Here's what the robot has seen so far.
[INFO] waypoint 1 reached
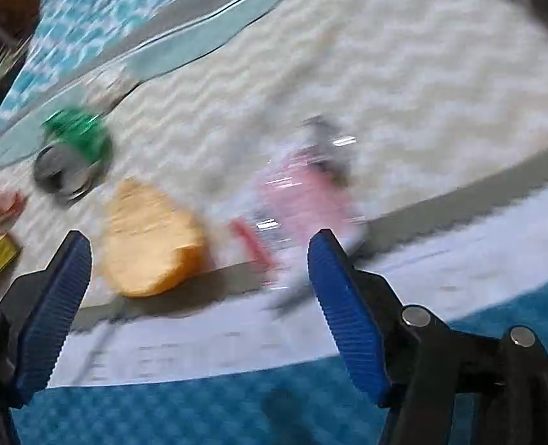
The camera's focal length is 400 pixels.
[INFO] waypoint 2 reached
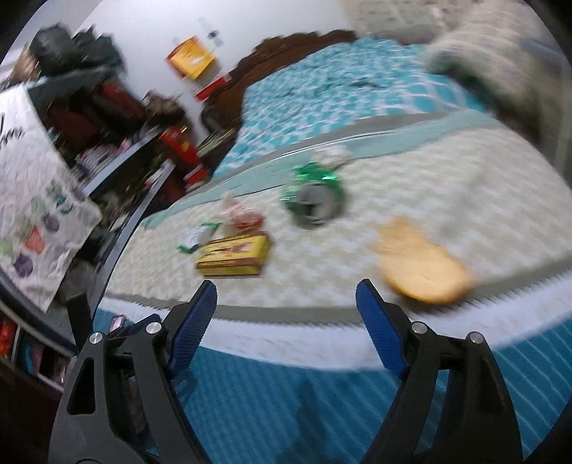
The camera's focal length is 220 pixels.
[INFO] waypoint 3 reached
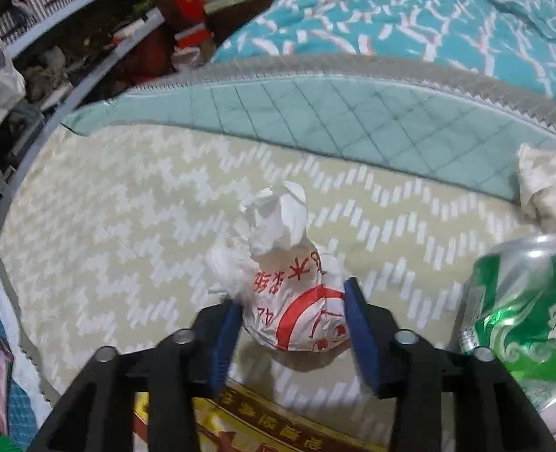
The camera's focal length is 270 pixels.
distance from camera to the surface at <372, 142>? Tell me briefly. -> 7 inches, roughly.
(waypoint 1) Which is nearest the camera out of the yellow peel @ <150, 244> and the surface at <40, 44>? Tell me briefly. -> The yellow peel @ <150, 244>, by the look of it.
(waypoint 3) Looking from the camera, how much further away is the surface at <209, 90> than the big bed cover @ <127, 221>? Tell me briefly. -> 3 inches farther.
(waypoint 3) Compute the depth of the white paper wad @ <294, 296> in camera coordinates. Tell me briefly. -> Around 4 inches.
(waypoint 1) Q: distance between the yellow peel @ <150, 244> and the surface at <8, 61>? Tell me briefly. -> 80 inches
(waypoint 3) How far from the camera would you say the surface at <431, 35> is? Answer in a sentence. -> It's roughly 12 inches from the lens.
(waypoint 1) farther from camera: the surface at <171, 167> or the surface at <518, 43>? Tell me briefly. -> Farther: the surface at <171, 167>
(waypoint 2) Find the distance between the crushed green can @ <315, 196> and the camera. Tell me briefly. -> Maybe 11 inches.
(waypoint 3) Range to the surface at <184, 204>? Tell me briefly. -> Approximately 8 inches.
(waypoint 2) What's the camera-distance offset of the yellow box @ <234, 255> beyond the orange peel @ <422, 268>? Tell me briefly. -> By about 5 inches.
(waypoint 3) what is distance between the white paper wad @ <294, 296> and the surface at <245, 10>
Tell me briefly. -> Approximately 65 inches.
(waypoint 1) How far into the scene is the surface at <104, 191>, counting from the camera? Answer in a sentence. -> I'd estimate 13 inches.
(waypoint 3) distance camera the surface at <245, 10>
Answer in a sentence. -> The camera is 46 inches from the surface at <245, 10>.
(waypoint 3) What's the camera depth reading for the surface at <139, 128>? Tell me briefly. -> Estimated at 11 inches.
